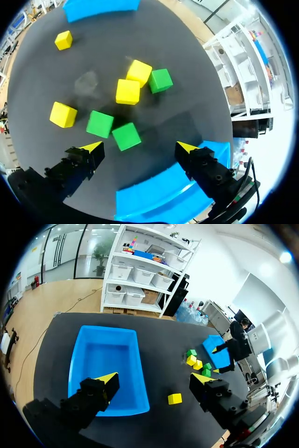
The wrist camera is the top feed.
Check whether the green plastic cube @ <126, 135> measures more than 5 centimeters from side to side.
no
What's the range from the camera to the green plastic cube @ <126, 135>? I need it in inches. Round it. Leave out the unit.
5
